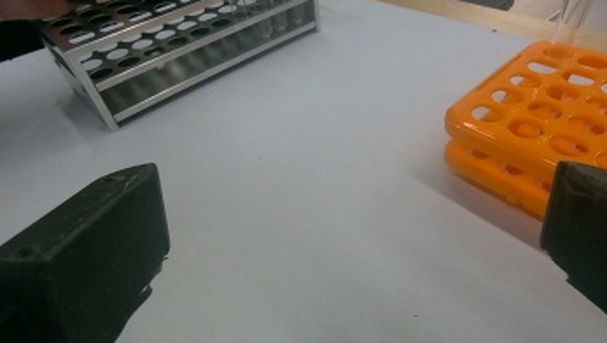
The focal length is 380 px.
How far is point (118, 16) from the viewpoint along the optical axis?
32.6cm

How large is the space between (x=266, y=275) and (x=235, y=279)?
0.02 meters

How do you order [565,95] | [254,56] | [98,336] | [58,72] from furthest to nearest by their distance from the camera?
[58,72] → [254,56] → [565,95] → [98,336]

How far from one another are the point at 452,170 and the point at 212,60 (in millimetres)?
245

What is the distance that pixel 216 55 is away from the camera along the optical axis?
1.214 feet

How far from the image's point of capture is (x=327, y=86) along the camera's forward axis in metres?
0.34

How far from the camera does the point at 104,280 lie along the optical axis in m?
0.07

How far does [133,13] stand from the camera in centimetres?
32.7

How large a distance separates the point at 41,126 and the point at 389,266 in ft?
1.08

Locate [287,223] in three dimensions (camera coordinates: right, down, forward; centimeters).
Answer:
(-0.9, 3.2, 23.5)

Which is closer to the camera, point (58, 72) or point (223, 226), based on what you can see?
point (223, 226)

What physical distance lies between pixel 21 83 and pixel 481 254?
18.70 inches

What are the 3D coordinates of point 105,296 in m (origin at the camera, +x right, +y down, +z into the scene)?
(-0.034, 0.022, 0.068)

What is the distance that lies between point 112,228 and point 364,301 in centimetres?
14.8

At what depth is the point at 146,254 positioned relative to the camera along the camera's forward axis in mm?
80

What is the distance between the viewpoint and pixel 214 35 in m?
0.35

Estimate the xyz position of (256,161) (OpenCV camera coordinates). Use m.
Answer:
(-0.034, -0.007, 0.281)

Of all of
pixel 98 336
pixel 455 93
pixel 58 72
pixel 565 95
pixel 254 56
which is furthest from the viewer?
pixel 58 72

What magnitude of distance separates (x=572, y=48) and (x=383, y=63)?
0.516ft

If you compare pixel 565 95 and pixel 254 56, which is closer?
pixel 565 95

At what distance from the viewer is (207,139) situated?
309 millimetres

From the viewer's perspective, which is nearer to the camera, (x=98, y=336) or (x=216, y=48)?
(x=98, y=336)

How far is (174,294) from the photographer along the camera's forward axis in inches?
8.21
